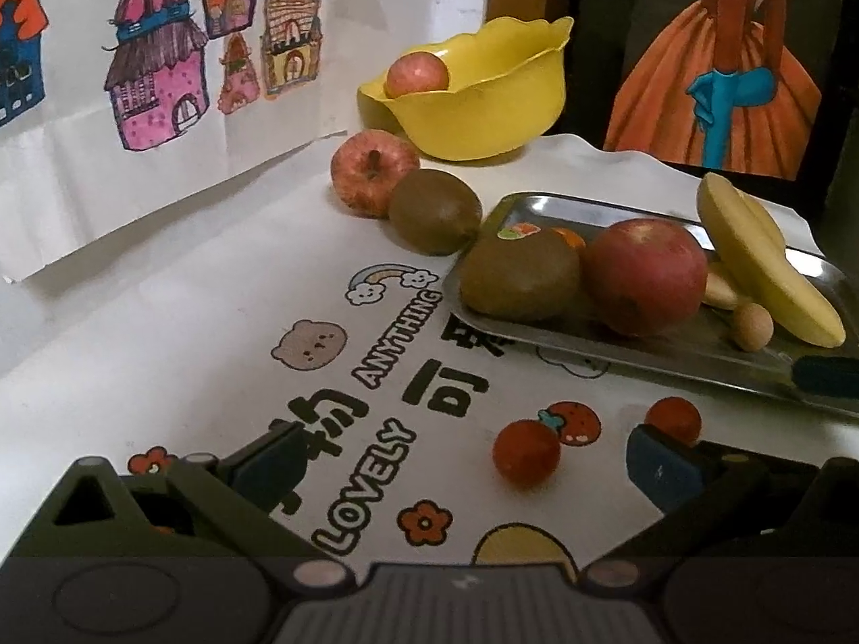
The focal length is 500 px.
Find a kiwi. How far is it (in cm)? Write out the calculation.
Location: (436, 210)
Endpoints: (389, 201), (480, 224)
Apparent size = √((480 - 389)² + (224 - 201)²) = 94 px
Physical size ≈ 5.9 cm
Depth = focal length × physical size / apparent size = 500 × 5.9 / 94 = 31.4 cm
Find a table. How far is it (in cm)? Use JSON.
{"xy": [146, 325], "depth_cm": 22.6}
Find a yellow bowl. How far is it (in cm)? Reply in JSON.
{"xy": [483, 109], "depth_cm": 40.8}
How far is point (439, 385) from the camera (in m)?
0.222
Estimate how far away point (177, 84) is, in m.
0.249
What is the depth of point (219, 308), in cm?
24.7
